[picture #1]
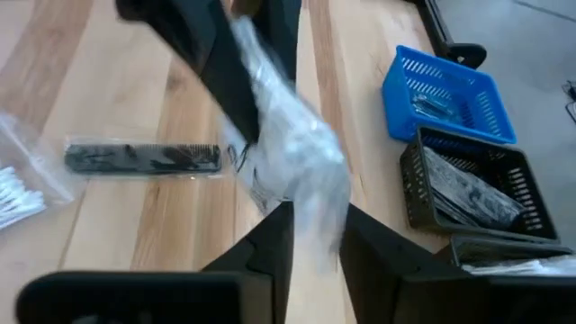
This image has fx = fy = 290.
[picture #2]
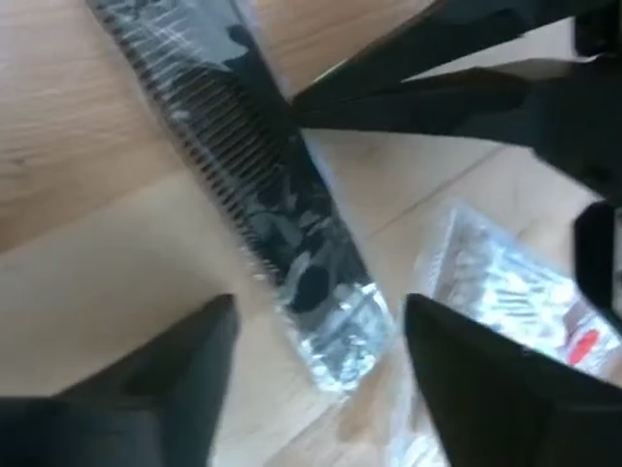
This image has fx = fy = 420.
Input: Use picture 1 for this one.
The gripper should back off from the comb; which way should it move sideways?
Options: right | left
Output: right
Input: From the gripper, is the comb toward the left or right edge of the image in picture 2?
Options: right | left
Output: left
